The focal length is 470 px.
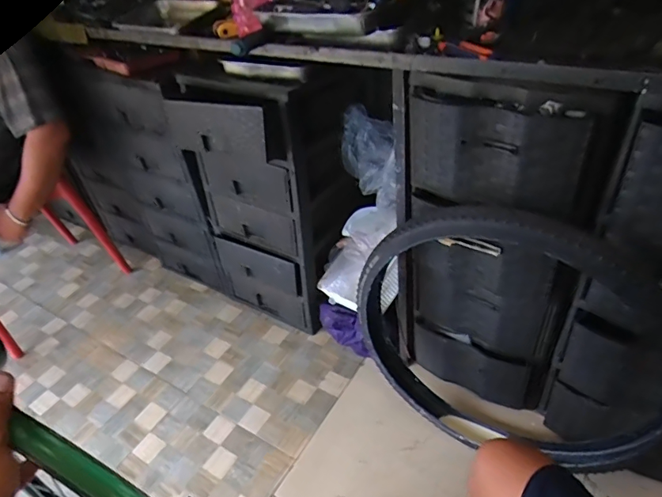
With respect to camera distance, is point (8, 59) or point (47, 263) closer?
point (8, 59)

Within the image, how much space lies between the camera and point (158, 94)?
1170mm

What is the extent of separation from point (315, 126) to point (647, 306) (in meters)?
0.79

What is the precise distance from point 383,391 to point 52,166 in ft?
3.73

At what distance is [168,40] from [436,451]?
1145 mm

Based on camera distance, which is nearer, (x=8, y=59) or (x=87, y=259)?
(x=8, y=59)

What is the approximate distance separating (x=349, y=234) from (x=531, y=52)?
66.1 cm

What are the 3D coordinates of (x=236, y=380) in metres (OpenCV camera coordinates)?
(-0.279, 0.387, 1.381)

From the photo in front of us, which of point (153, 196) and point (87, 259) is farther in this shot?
point (87, 259)

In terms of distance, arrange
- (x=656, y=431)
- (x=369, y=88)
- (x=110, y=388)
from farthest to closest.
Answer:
(x=110, y=388)
(x=369, y=88)
(x=656, y=431)

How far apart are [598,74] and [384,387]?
0.91m

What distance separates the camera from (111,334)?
1584mm

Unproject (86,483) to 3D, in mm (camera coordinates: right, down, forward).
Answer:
(-178, 172, 343)

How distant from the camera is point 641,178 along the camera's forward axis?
0.69 metres

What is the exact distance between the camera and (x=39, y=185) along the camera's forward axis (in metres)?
1.37

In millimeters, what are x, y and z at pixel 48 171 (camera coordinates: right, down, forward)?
(-815, -223, 1356)

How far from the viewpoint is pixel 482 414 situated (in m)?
1.25

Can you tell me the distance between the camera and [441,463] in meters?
1.08

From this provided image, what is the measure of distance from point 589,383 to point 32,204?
1.52 metres

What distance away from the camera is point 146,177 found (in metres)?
1.49

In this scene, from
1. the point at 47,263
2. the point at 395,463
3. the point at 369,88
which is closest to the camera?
the point at 395,463

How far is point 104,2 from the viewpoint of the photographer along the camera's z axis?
1504mm

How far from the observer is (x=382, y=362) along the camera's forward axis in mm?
1187
